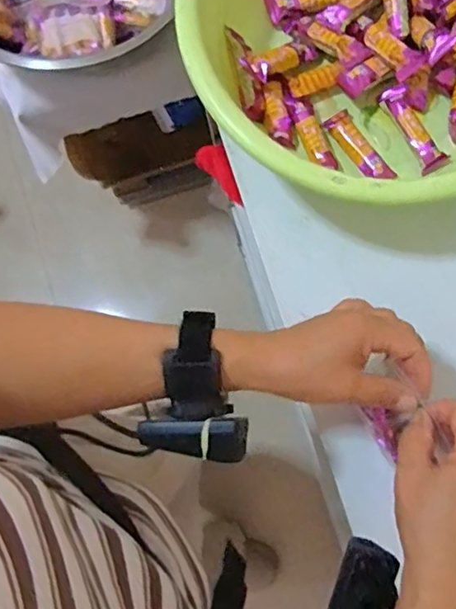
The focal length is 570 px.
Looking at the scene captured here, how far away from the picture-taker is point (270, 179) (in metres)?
0.56

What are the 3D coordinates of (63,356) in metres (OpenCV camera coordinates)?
(-0.098, 0.031, 0.365)

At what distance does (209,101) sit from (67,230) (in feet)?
3.20

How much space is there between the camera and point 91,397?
37.0cm

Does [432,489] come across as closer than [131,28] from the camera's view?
Yes

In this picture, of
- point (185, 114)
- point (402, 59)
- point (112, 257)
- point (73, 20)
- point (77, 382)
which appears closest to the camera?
point (77, 382)

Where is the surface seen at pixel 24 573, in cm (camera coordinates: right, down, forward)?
(-8.1, 10.9, 24.7)

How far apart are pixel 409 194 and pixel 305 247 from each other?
0.14 meters

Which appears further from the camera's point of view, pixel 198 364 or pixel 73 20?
pixel 73 20

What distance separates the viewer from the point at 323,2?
55.9 centimetres

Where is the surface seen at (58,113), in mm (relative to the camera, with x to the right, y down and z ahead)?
(-256, -295, 920)

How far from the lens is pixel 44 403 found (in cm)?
36.3

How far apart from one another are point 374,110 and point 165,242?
0.87 m

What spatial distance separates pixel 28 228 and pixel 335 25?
40.33 inches

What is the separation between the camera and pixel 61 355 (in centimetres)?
36.5

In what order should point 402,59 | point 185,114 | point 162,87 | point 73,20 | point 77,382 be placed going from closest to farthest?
point 77,382 → point 402,59 → point 73,20 → point 162,87 → point 185,114

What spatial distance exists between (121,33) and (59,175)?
532 millimetres

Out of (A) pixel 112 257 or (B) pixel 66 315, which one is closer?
(B) pixel 66 315

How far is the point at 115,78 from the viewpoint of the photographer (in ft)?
2.94

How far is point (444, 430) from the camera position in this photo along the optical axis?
377mm

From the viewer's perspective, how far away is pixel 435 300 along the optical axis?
535 mm

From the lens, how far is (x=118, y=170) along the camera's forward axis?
129.1 cm

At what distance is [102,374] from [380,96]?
384 millimetres
